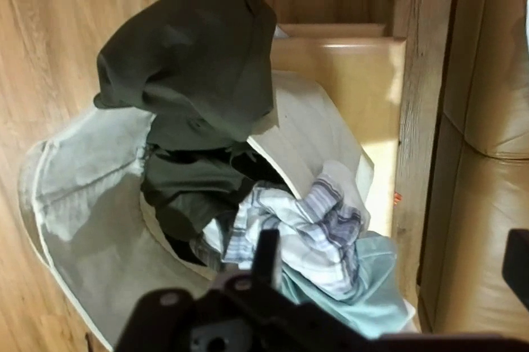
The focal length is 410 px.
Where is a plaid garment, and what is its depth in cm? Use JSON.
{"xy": [318, 221], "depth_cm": 41.8}
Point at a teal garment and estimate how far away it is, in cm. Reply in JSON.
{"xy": [374, 311], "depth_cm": 46.1}
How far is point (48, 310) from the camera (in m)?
1.614
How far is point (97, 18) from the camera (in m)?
1.121
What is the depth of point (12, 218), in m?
1.420
